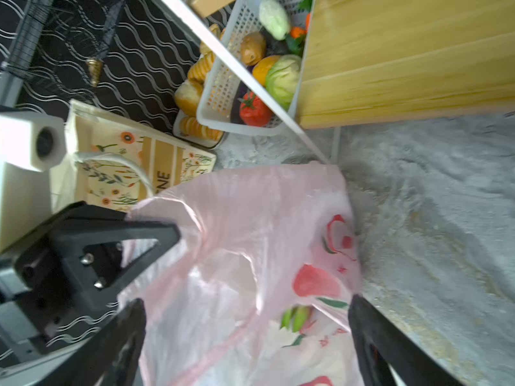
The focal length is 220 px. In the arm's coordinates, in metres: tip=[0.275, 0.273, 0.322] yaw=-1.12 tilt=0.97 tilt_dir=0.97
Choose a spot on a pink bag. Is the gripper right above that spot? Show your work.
Pink bag: pixel (262, 255)
Where the gripper would land: (363, 278)
Error right in the image ≈ -0.037 m
Error up in the image ≈ 0.025 m
Image right, in the arm's axes = (cos(yaw), sin(yaw)) = (cos(-1.12), sin(-1.12)) = (0.436, -0.900)
Image up, in the arm's axes = (-sin(yaw), cos(yaw)) = (0.900, 0.436)
Move = error right × image right + error up × image up = -0.037 × (0.436, -0.900) + 0.025 × (0.900, 0.436) = (0.006, 0.044) m
Goal = tip + move = (0.275, 0.273) + (0.006, 0.044) = (0.281, 0.317) m
Length of the move = √(0.006² + 0.044²) = 0.044 m
Lined up (within 0.02 m)? 0.044 ≥ 0.02, so no
